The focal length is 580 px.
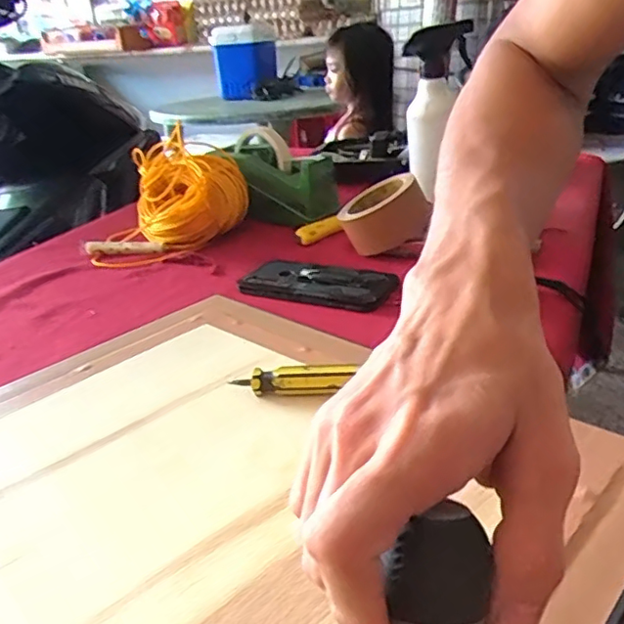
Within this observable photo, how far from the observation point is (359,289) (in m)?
0.592

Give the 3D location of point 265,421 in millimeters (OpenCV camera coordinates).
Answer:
(-29, 69, 368)

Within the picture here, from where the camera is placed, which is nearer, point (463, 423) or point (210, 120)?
point (463, 423)

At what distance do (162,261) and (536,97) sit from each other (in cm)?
53.2

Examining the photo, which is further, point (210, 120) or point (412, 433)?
point (210, 120)

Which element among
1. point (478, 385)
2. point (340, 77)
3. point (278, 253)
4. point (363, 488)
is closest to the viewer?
point (363, 488)

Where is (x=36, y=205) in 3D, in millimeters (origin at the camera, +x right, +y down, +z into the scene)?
(-618, -238, 1309)

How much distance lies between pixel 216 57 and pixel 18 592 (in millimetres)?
2639

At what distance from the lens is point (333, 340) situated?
0.465 meters

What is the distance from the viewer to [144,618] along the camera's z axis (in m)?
0.246

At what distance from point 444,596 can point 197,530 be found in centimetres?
15.6

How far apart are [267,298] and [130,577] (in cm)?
35.0

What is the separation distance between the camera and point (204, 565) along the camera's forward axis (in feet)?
0.883

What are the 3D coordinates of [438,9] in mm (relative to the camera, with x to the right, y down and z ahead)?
(434, -1037, 1997)

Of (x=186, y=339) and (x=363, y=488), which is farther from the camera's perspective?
(x=186, y=339)

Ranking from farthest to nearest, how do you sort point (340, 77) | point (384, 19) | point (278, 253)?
point (384, 19), point (340, 77), point (278, 253)

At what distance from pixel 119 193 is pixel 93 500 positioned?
1.036 metres

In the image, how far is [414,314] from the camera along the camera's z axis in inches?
8.72

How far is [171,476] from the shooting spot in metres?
0.329

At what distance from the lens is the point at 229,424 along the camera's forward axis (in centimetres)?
37.1

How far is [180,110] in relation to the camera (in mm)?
2349

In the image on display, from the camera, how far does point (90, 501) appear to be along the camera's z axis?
31.6 centimetres

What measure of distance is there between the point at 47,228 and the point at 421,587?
1297 millimetres
